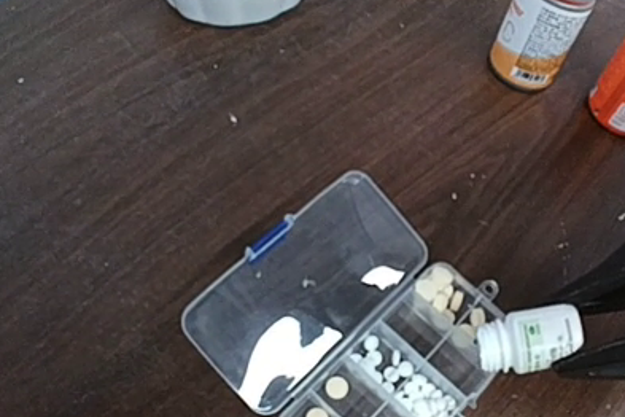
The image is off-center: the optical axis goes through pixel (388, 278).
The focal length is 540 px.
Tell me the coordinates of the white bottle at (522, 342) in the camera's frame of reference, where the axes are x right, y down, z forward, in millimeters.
(59, 29, 234)
